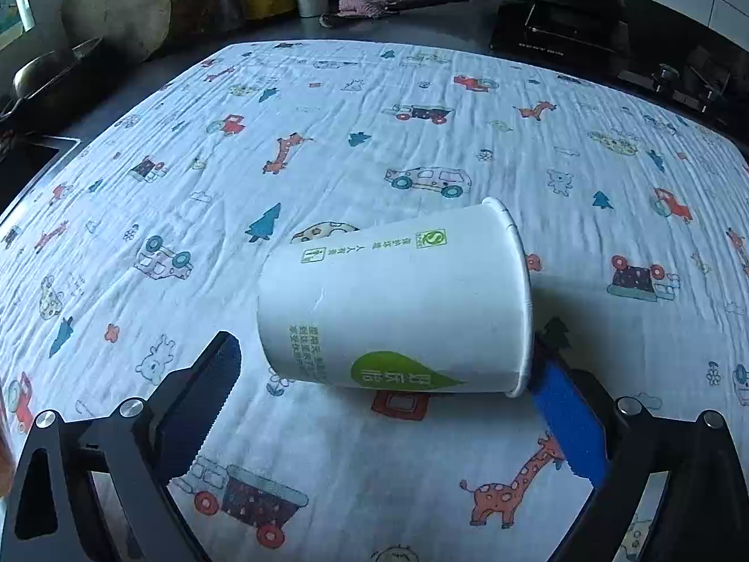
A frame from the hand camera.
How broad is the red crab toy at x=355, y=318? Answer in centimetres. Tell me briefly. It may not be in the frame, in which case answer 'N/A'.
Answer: N/A
How far away does the tabletop at x=378, y=123 sit from the point where this was shot? Answer in centimetres. Tell me briefly. It may not be in the frame, in which case answer 'N/A'.
Answer: Estimated at 27.0 centimetres.
